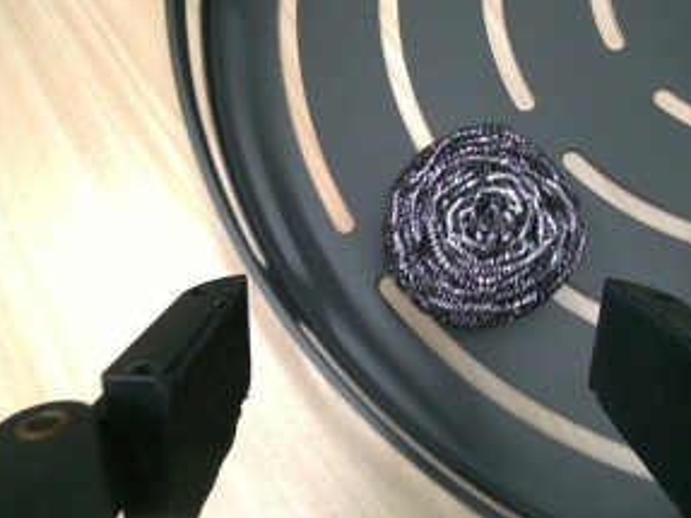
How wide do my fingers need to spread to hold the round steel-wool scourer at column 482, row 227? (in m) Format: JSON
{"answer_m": 0.058}
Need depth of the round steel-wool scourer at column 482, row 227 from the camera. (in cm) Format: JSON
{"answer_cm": 14.8}
